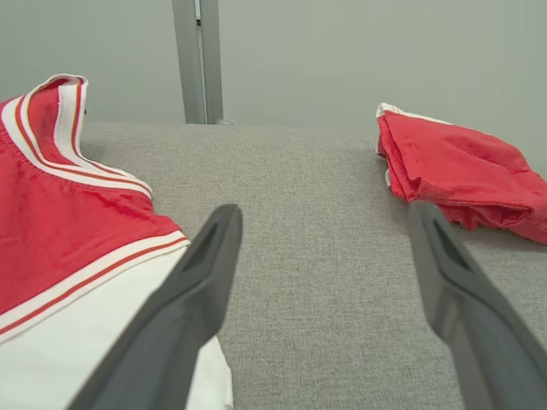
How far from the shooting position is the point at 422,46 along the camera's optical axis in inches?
28.92

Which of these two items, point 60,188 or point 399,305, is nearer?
point 399,305

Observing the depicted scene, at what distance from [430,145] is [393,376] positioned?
7.61 inches

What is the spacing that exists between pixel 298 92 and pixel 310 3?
6.33 inches

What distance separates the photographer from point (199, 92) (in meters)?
0.786

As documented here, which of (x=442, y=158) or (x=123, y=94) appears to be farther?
(x=123, y=94)

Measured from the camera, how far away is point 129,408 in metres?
0.062

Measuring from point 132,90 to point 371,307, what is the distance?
2.191 feet

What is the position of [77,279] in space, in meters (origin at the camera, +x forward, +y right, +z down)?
(0.255, -0.114, 0.043)

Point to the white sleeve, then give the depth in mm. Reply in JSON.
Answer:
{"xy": [49, 354], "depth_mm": 219}

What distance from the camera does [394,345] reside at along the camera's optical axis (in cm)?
23.8

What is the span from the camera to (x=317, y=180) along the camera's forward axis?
378mm

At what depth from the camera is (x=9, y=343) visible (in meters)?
0.221

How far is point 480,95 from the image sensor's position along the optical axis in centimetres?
78.1

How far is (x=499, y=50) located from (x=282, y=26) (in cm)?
40.8

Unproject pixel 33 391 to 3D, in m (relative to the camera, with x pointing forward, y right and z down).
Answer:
(0.203, -0.110, 0.086)

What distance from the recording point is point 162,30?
0.719 m

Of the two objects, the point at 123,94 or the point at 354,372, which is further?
the point at 123,94
